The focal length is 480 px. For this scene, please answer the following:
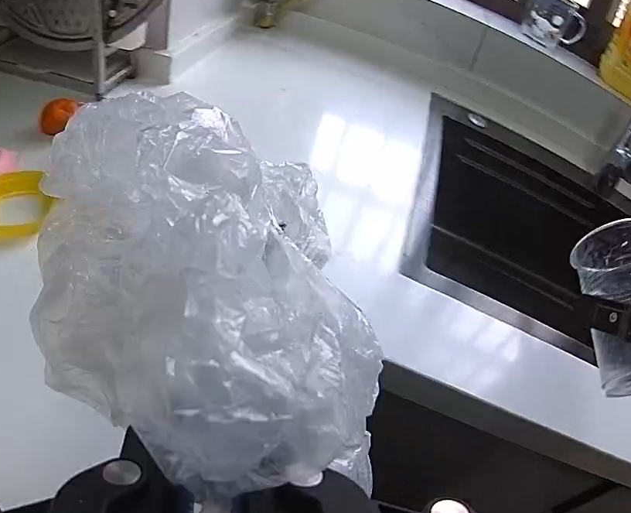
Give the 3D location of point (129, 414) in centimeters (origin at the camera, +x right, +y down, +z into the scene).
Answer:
(-3.3, 2.9, 7.8)

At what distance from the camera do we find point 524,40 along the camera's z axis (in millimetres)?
700

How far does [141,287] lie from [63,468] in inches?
8.72

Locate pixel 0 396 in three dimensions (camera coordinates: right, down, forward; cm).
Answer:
(-19.7, 9.2, 24.4)

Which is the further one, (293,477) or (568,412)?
(568,412)

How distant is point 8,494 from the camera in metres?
0.21

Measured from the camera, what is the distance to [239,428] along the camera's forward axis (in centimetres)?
7.7

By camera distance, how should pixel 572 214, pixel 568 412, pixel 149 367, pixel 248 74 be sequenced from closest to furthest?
pixel 149 367 < pixel 568 412 < pixel 248 74 < pixel 572 214

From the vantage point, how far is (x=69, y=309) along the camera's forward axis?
0.09 metres

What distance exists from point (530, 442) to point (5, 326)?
0.44 metres

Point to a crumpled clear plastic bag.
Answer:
(196, 285)

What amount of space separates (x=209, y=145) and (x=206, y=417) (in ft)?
0.19

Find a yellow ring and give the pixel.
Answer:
[11,212]

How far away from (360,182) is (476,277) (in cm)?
37.3

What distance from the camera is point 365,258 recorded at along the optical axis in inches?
16.79

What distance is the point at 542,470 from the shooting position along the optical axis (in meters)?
0.43

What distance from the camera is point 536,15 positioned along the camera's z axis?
0.68 metres

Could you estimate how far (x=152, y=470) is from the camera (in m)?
0.08

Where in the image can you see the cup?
[625,265]

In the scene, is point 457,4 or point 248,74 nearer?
point 248,74
